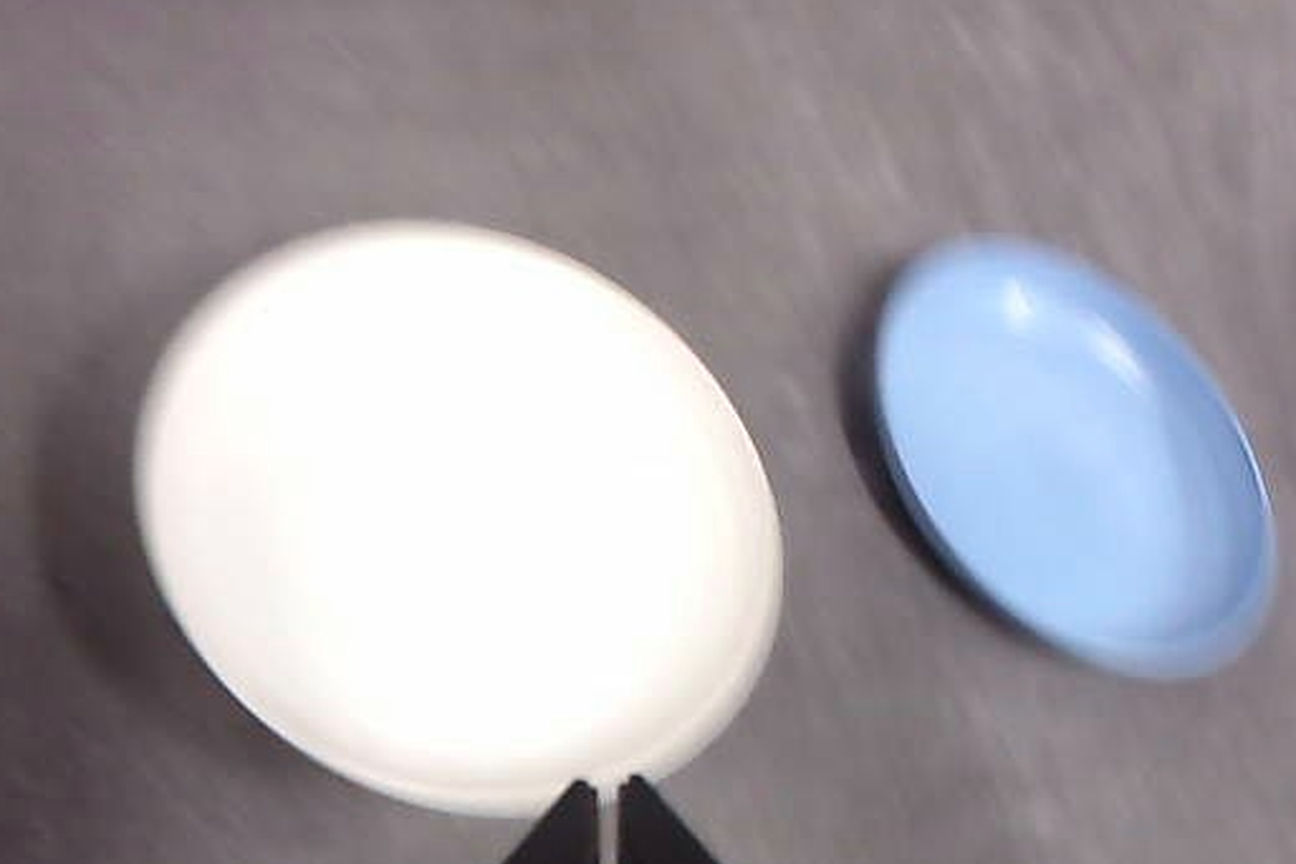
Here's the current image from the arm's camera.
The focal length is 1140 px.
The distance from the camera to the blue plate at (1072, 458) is 504 millimetres.
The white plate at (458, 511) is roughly 208 millimetres across.
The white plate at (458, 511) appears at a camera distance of 377 millimetres.
